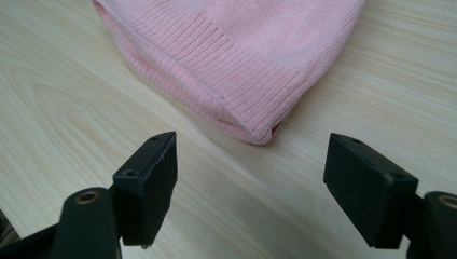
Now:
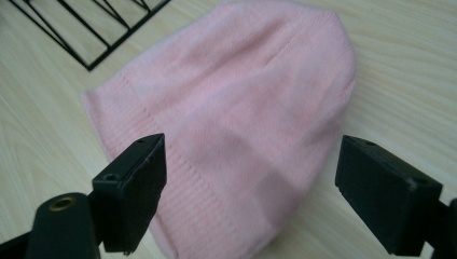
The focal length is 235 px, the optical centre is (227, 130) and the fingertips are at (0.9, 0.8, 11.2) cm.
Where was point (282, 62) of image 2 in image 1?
out of view
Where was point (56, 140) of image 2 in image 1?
[58, 57]
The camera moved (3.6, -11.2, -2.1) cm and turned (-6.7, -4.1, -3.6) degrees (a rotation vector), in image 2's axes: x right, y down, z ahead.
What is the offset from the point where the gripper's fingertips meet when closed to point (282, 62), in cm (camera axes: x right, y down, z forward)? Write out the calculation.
Same point in image 1: out of view, so can't triangulate
Depth by eye ~ 17.7 cm
Right of the camera = (x - centre x) * depth / focal length = (282 - 227) * 17.7 / 235 = 4.1 cm
Down from the camera = (y - centre y) * depth / focal length = (62 - 130) * 17.7 / 235 = -5.1 cm
Offset = (right, down, depth) - fingertips = (4.1, -5.1, 17.7) - (0.9, 0.8, 11.2) = (3.2, -5.9, 6.5) cm
Would the fingertips close on that exact spot? no
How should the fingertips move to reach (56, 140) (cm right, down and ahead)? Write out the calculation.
Same point in image 1: (58, 57)
Lens distortion: small
Corrected for the turn = (58, 57) rotated by (6.7, 4.1, 3.6) degrees = (81, 20)
Parallax in y = 20 - 140 = -120 px
Pixels from centre = 20 - 130 = -110 px
Depth = (focal length * move down - pixels from centre * move ahead) / parallax = (235 * (-11.2) - (-110) * (-2.1)) / (-120) = (-2632 - 231) / (-120) = -2863 / (-120) = 23.9 cm
Right of the camera ~ -17.6 cm
Down from the camera ~ 1.1 cm
Offset = (right, down, depth) - fingertips = (-17.6, 1.1, 23.9) - (0.9, 0.8, 11.2) = (-18.5, 0.3, 12.7) cm
Would the fingertips close on that exact spot? no
